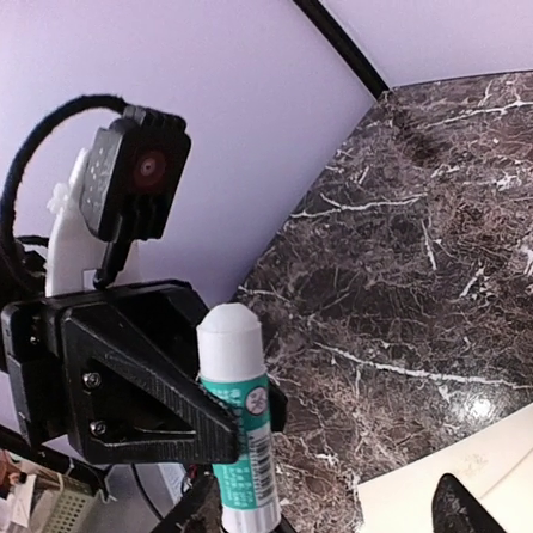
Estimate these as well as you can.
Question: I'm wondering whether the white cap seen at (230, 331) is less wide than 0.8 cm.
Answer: no

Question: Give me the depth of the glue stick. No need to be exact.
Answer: 12 cm

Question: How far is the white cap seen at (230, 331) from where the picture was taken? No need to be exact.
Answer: 12 cm

